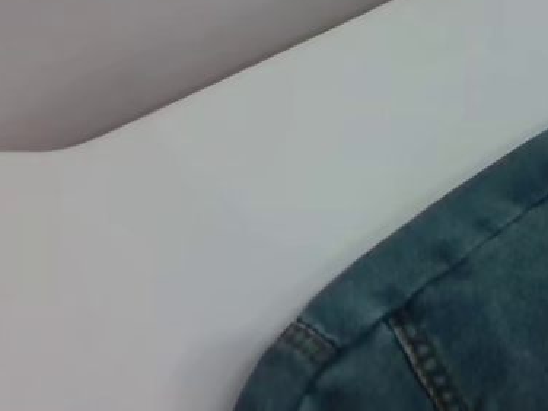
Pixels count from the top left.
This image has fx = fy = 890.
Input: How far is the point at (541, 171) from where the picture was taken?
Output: 34.4 cm
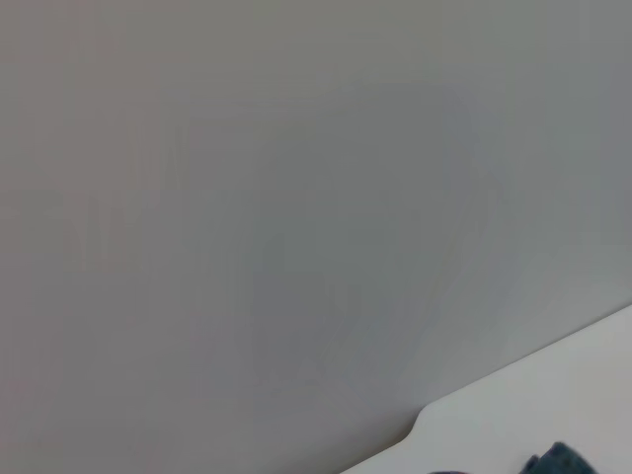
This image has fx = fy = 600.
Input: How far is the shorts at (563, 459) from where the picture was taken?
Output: 53.6 cm
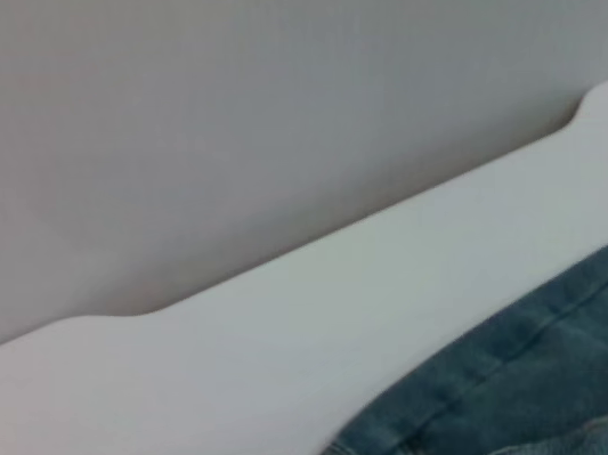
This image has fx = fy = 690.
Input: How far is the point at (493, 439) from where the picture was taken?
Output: 32.5 cm
